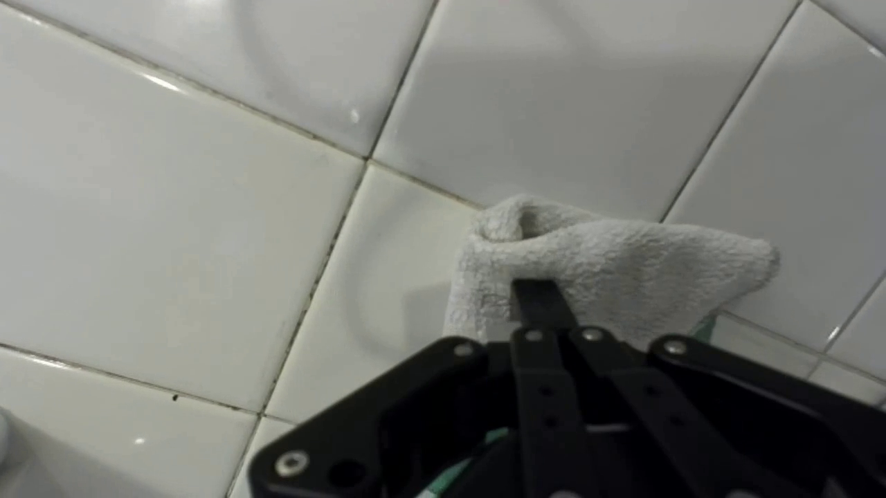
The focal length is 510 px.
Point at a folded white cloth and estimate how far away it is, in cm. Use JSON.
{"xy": [624, 269], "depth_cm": 16.9}
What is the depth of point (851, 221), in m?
0.21
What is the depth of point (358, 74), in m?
0.16
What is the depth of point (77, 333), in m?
0.18
